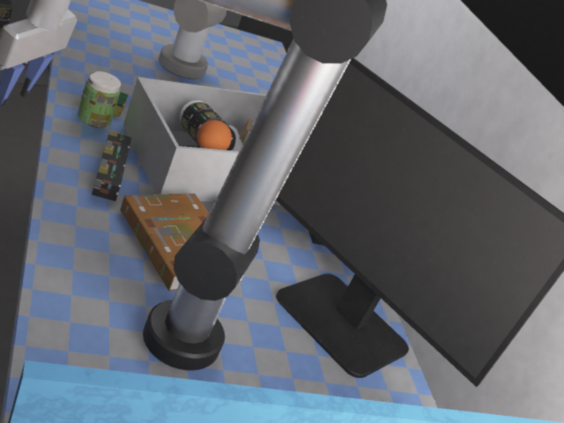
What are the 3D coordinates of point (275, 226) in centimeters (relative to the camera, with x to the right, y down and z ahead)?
(-1.3, 3.1, 152.5)

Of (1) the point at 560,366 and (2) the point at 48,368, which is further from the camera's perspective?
(1) the point at 560,366

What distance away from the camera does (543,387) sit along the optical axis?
4.328ft

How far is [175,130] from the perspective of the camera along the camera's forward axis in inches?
66.26

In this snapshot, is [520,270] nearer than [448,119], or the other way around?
[520,270]

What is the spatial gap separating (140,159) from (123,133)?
100mm

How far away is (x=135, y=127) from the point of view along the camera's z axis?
156.5 cm

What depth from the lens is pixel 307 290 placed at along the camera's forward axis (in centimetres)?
137.5

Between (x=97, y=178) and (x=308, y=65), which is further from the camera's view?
(x=97, y=178)

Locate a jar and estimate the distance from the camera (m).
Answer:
[99, 100], 1.534 m

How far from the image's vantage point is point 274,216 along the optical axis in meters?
1.556

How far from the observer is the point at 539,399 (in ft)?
4.335

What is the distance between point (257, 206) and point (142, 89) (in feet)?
2.149

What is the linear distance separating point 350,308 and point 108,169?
0.516 m

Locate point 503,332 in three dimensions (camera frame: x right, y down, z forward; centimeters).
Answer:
(33.2, 18.1, 112.7)

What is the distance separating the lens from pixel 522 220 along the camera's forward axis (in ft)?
3.537

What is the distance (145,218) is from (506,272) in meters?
0.616

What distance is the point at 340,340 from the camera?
4.246ft
